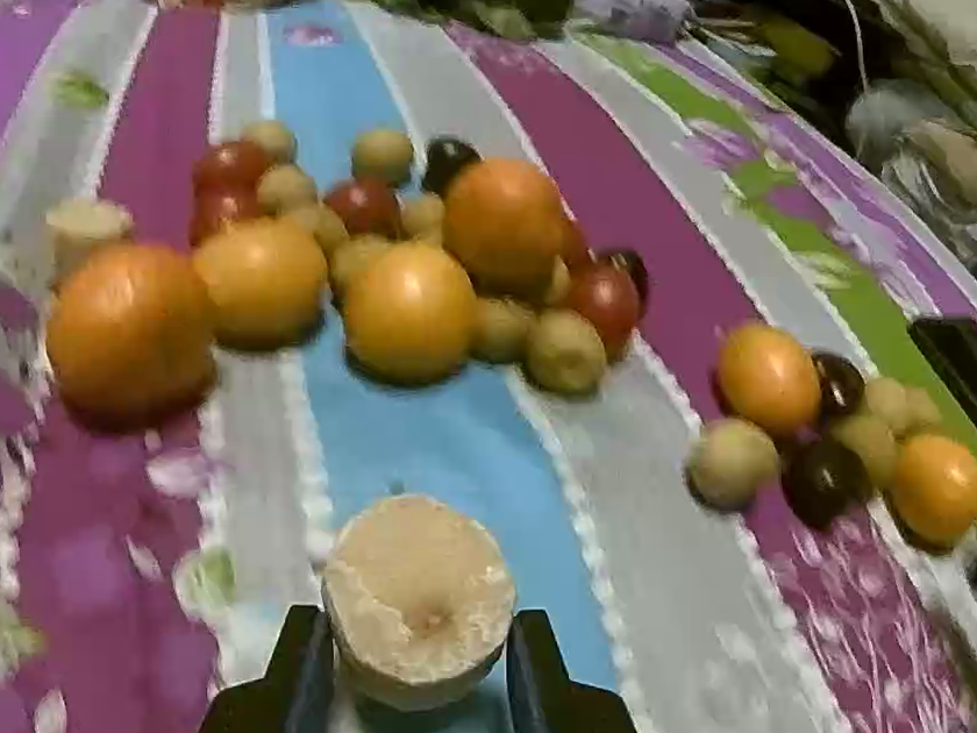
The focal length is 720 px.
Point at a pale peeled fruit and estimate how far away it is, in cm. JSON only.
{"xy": [419, 599], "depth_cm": 10.9}
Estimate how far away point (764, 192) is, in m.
0.331
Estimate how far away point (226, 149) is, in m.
0.234
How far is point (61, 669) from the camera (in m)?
0.121
